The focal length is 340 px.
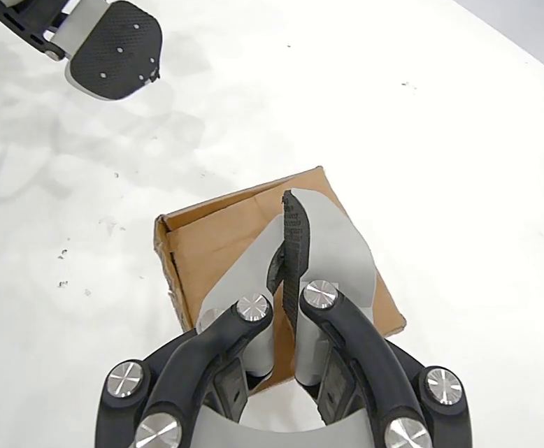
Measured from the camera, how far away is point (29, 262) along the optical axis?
0.234 meters

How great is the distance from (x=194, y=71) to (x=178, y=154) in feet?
0.285

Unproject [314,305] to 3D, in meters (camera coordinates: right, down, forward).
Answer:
(0.009, 0.020, 0.085)

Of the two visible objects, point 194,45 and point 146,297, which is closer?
point 146,297

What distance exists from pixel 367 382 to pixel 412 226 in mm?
189

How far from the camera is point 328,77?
0.295 m

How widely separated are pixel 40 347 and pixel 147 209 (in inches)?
3.97

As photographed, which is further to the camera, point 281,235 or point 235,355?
point 281,235

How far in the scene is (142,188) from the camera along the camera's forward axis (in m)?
0.254

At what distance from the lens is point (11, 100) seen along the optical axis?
0.954 feet

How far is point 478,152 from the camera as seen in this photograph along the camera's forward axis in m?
0.262

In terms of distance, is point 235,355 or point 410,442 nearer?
point 410,442

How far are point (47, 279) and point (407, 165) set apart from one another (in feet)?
0.850

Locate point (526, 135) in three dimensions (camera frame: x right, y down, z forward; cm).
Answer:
(21.3, -7.4, 26.8)

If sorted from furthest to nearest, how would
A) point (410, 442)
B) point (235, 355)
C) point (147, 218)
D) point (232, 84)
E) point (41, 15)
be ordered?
1. point (232, 84)
2. point (147, 218)
3. point (41, 15)
4. point (235, 355)
5. point (410, 442)

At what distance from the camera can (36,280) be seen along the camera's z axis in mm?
229

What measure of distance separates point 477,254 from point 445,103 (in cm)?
13.8

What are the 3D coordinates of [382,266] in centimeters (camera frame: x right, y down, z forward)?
(7.0, 2.9, 22.7)

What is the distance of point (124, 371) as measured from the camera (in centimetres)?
7.8

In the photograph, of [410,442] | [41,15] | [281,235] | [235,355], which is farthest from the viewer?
[41,15]

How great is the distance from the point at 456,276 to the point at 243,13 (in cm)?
30.8

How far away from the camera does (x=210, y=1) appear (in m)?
0.340

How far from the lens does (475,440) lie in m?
0.186
